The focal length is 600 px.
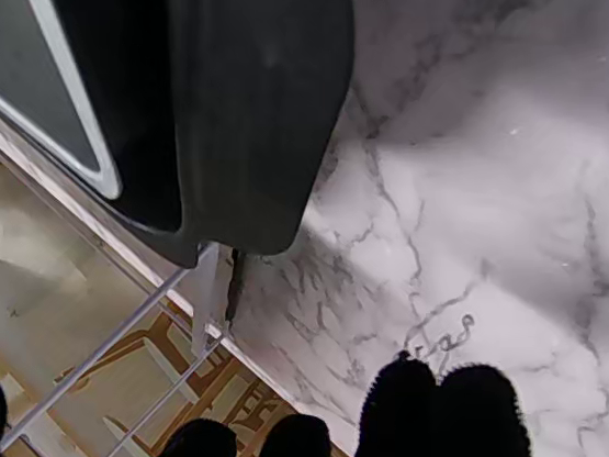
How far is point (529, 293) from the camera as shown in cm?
20.2

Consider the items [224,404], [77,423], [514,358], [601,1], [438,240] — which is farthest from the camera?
[224,404]

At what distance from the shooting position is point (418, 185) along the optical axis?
0.657ft

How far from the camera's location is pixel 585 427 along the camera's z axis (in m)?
0.235

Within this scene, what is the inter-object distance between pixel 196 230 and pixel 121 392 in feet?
2.378

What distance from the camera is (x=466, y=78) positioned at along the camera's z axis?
16.0 centimetres

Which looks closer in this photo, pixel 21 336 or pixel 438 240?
pixel 438 240

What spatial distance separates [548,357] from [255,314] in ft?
0.748

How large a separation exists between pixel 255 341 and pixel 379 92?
0.316m

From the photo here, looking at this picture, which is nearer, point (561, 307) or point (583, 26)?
point (583, 26)

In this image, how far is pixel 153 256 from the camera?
19.48 inches

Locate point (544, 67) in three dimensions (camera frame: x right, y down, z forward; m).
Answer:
(0.051, -0.034, 0.144)

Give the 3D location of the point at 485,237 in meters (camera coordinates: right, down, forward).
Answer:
(0.054, 0.004, 0.197)

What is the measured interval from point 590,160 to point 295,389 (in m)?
0.379

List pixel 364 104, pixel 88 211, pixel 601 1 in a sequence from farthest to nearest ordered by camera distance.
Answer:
pixel 88 211, pixel 364 104, pixel 601 1

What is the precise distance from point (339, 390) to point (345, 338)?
0.088 meters

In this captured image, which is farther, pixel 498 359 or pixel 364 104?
pixel 498 359

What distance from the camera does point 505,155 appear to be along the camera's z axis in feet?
0.553

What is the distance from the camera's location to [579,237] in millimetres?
171

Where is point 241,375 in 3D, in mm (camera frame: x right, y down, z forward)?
(-95, 222, 888)

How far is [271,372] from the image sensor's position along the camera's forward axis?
0.504 meters

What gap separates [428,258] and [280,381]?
1.040ft

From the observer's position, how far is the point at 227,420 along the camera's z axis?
0.848m
